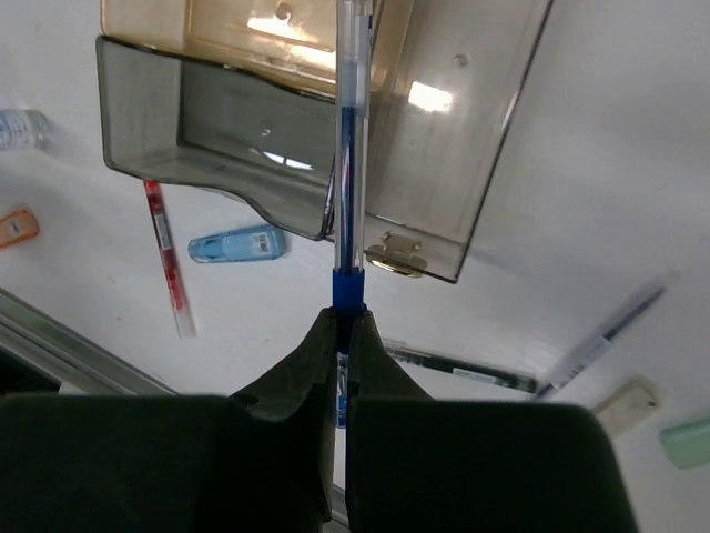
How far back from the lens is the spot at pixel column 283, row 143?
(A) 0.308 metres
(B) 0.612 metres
A

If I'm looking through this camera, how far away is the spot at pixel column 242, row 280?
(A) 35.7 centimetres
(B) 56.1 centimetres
A

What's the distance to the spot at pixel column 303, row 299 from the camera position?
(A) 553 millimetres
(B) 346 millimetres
B

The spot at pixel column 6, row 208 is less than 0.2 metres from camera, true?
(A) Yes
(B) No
B

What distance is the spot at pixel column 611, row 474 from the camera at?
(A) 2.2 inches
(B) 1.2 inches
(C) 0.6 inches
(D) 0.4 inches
B

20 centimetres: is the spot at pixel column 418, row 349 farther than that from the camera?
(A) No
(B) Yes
B

